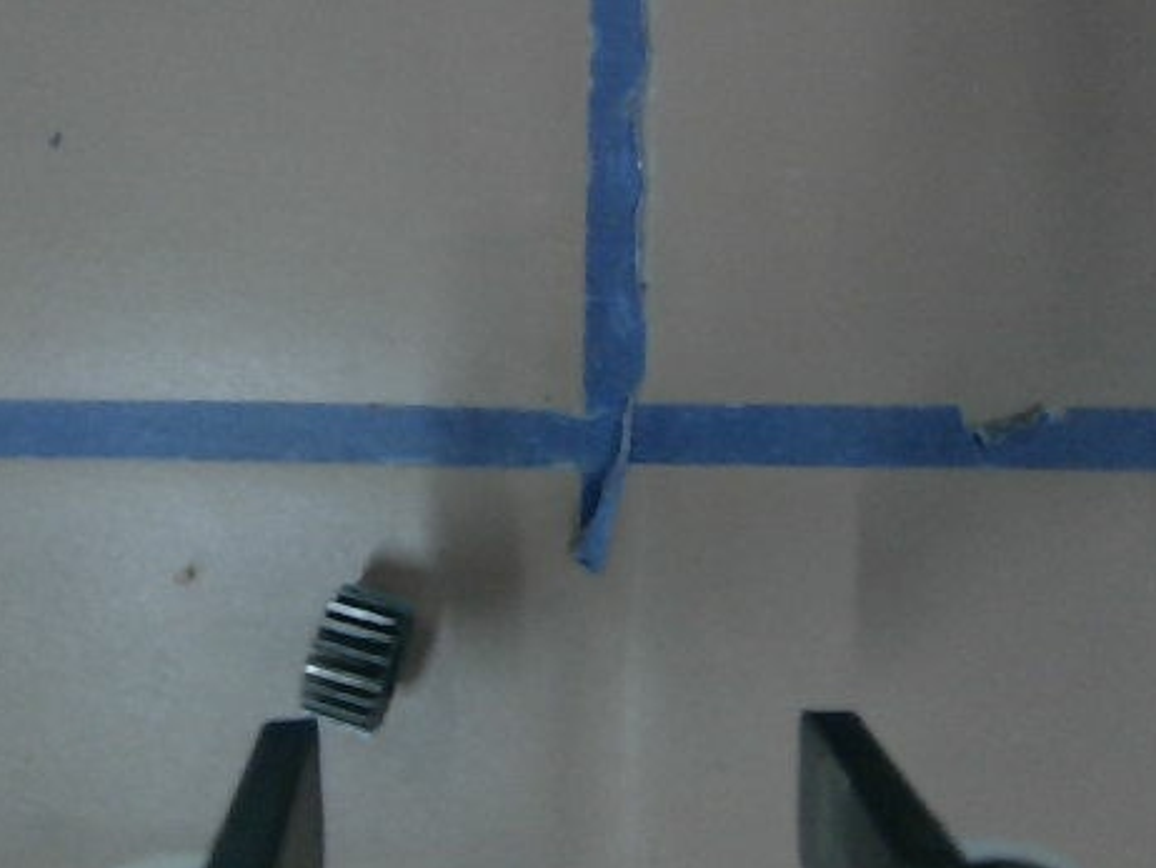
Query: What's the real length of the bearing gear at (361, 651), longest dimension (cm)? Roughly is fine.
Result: 2
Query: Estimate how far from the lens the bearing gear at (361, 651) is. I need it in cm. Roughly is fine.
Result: 18
